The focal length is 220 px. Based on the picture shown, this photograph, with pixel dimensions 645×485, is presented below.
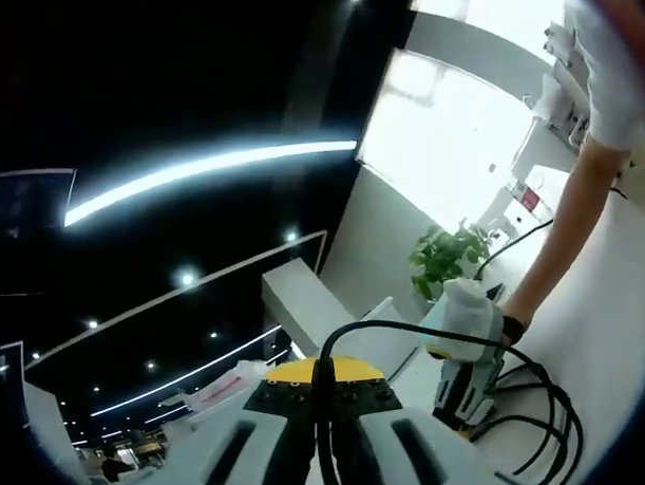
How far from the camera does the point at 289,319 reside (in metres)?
3.07

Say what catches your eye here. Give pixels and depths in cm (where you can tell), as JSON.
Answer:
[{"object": "potted plant", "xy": [443, 256], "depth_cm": 84.7}, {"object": "cable", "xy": [422, 328]}]

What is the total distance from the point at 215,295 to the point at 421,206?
3314 mm

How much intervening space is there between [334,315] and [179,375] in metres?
4.16

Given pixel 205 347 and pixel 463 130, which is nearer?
pixel 463 130

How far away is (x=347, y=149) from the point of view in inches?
107.50

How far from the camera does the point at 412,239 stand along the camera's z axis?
9.333ft

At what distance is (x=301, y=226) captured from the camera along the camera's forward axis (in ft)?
11.59

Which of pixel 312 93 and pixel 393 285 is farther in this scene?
pixel 393 285

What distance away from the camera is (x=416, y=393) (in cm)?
37.6

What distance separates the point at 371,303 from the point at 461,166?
2.80 meters

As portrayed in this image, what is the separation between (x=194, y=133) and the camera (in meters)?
1.65

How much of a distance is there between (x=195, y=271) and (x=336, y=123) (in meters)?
2.72

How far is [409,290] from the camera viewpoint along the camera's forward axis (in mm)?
3121

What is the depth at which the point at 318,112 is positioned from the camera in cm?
231.1

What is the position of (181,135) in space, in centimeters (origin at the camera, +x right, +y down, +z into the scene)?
(-129.0, -98.3, 156.4)

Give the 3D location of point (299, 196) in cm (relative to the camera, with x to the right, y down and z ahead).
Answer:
(-32.5, -65.1, 306.9)

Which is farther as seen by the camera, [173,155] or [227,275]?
[227,275]
